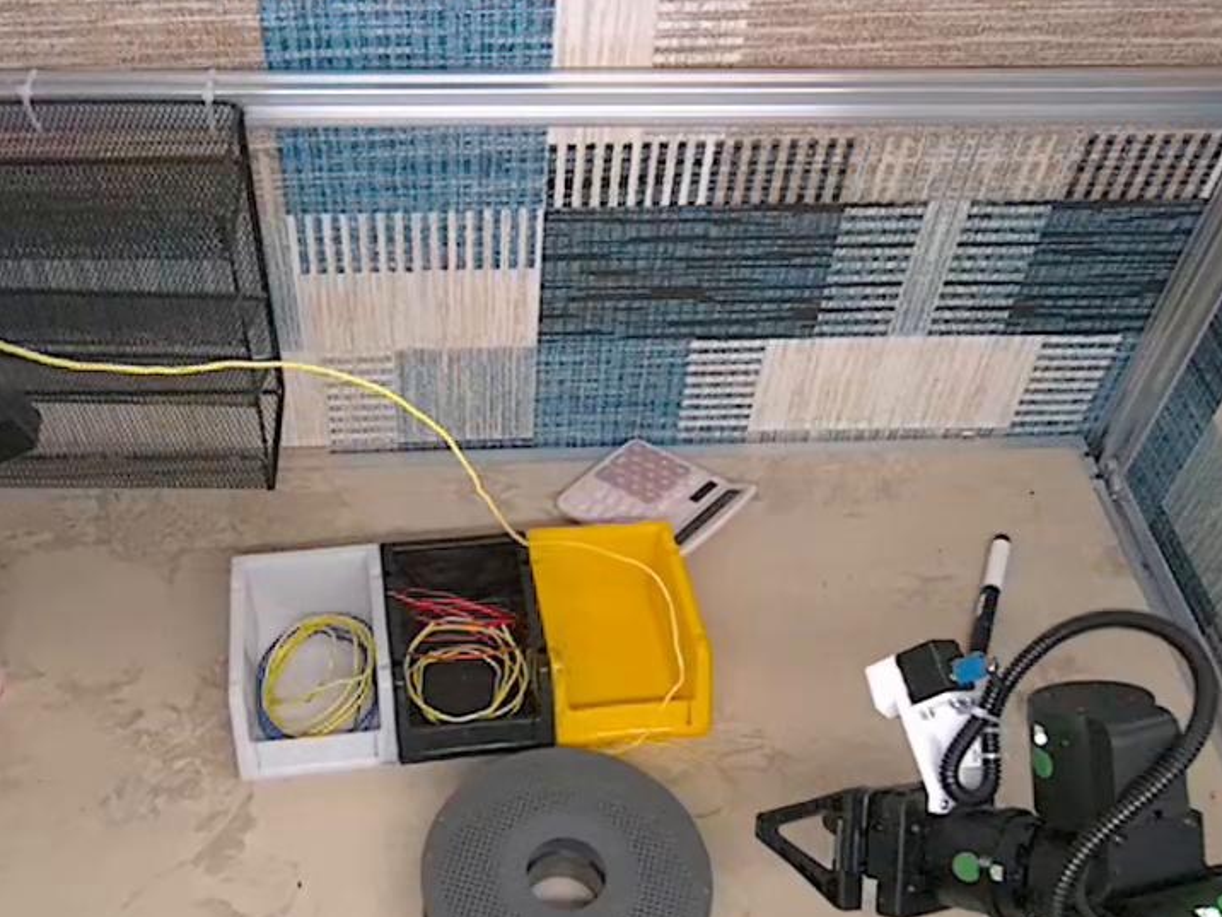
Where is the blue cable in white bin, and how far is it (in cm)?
(360, 632), 103.1 cm
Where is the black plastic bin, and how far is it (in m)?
(463, 617), 1.011 m
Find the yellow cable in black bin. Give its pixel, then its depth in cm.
(453, 637), 106.2 cm
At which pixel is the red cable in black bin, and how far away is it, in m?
(451, 607), 1.016 m
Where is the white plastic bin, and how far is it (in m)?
(267, 589), 1.071 m
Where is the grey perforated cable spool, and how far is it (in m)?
(569, 893), 0.934 m
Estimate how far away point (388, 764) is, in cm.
98.6
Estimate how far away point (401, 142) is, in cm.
103.5
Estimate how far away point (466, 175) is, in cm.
105.7
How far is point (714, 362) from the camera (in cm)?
121.3
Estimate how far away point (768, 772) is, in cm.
101.2
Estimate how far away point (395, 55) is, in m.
0.968
